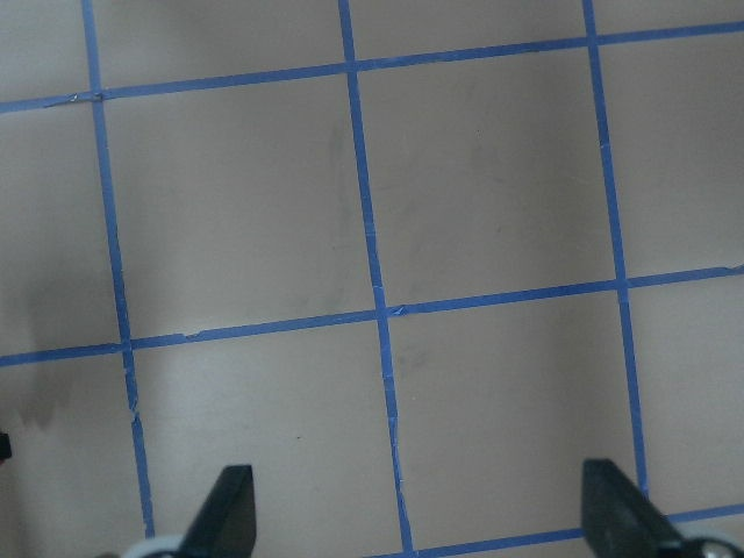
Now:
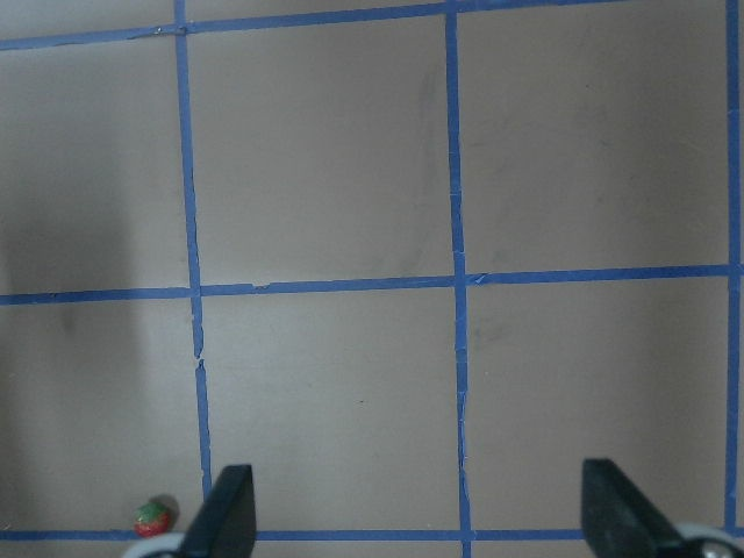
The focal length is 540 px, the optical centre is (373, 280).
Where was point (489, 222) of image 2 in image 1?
[403, 258]
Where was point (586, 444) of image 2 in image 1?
[510, 455]
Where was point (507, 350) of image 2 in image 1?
[430, 374]
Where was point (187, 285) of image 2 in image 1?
[118, 340]
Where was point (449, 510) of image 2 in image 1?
[391, 534]
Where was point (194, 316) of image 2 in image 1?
[127, 370]
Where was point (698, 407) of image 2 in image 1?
[604, 410]
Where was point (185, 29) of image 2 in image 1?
[101, 96]
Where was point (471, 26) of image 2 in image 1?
[370, 83]
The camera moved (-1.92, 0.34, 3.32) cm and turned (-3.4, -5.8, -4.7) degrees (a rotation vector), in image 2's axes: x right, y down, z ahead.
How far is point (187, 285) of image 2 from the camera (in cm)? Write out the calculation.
Same point in image 1: (118, 340)
Lens distortion: small
With the camera's turn undone = (118, 340) rotated by (3.4, 5.8, 4.7) degrees = (180, 288)
Parallax in x = 180 - 187 = -7 px, too small to triangulate
Estimated depth ~ 50.0 cm
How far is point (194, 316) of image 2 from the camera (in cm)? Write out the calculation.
Same point in image 1: (127, 370)
Lens distortion: small
With the camera's turn undone = (127, 370) rotated by (3.4, 5.8, 4.7) degrees = (187, 317)
Parallax in x = 187 - 194 = -7 px, too small to triangulate
Estimated depth ~ 50.1 cm
